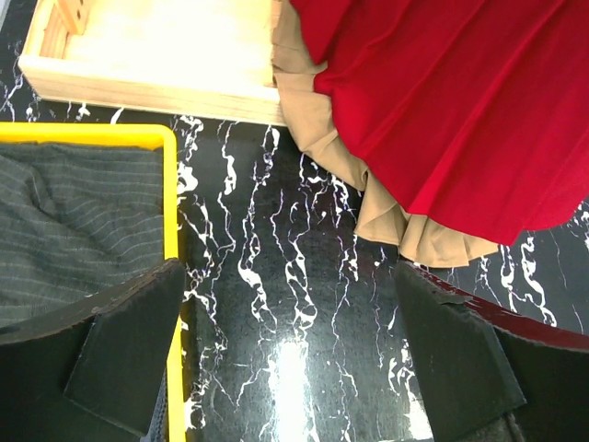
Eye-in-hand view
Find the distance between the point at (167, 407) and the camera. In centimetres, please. 30.6 centimetres.
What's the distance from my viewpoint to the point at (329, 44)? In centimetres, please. 44.8 centimetres.
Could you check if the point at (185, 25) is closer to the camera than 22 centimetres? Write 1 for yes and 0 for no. 0
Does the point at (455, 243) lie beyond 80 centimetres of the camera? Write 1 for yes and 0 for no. 0
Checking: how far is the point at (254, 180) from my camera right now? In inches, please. 17.6 inches.
